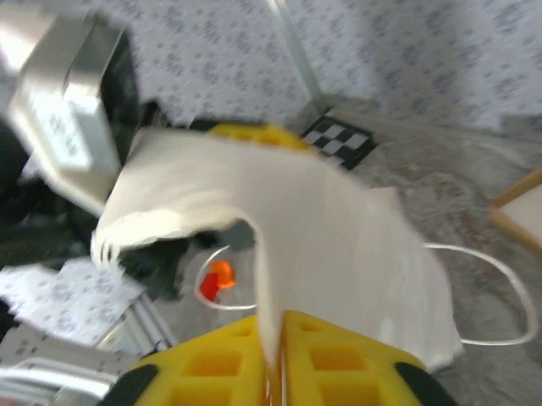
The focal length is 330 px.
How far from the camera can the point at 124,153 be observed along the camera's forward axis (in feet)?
0.45

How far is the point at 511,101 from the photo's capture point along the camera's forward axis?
1.959 ft

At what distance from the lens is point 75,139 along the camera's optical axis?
0.11 m

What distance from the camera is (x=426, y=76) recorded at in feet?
2.24

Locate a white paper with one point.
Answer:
(339, 228)

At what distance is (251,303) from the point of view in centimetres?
67.9

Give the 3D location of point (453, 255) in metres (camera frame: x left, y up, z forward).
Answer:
(-0.305, -0.087, 0.552)

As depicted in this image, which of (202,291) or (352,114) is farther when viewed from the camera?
(352,114)

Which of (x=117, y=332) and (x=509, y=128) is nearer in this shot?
(x=509, y=128)

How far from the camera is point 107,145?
0.12 metres

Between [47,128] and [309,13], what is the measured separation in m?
0.80

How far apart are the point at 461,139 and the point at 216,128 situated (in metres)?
0.68

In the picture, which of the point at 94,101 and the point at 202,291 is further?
the point at 202,291

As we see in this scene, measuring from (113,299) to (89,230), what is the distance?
72.5 cm

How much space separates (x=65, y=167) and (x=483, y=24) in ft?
2.13

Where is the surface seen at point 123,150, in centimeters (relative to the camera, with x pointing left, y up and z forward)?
(6.1, 2.2, 13.5)

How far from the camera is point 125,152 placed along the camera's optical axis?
5.50 inches

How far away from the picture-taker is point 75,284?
72.9 centimetres
